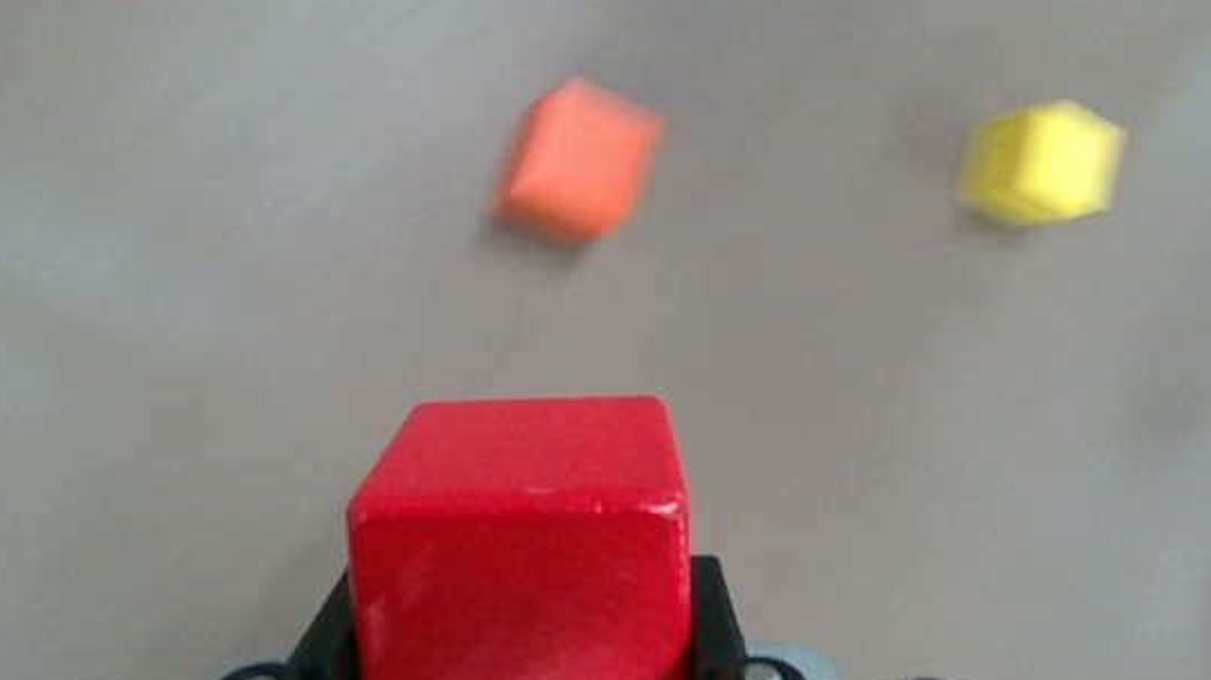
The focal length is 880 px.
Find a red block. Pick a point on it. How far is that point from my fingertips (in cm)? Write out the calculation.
Where the fingertips would meet: pixel (535, 600), depth ~ 16.4 cm
Red block: pixel (516, 525), depth ~ 12.4 cm
Ahead = object depth - fingertip depth = 12.4 - 16.4 = -4.0 cm
Right of the fingertips ~ 0.0 cm
Down from the fingertips ~ -2.6 cm
Straight-line distance = sqrt(ahead**2 + right**2 + down**2) = sqrt((-4.0)**2 + 0.0**2 + (-2.6)**2) = 4.8 cm
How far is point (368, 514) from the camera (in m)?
0.125
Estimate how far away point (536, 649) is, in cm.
12.5
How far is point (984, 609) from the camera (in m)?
0.501
